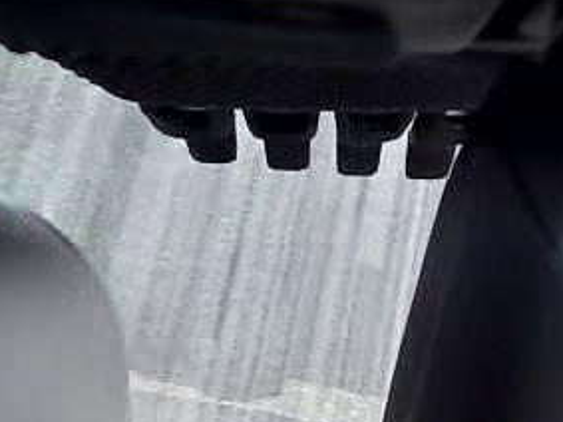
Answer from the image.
Input: What's the extra depth of point (44, 144) beyond point (408, 399)? [centimeters]
Output: about 50.1 cm
Input: i need the depth for point (558, 319)
[centimeters]
Output: about 4.5 cm
Input: Estimate the distance that separates point (408, 399) and point (44, 144). [centimeters]
Output: about 55.4 cm
Input: Distance between point (128, 186) and point (283, 188) please
[centimeters]
Output: about 15.6 cm
Input: Estimate the camera's range to point (283, 188). [centimeters]
Output: about 63.5 cm
Input: Tell me the distance between point (315, 343) and point (558, 319). [centimeters]
Output: about 59.0 cm
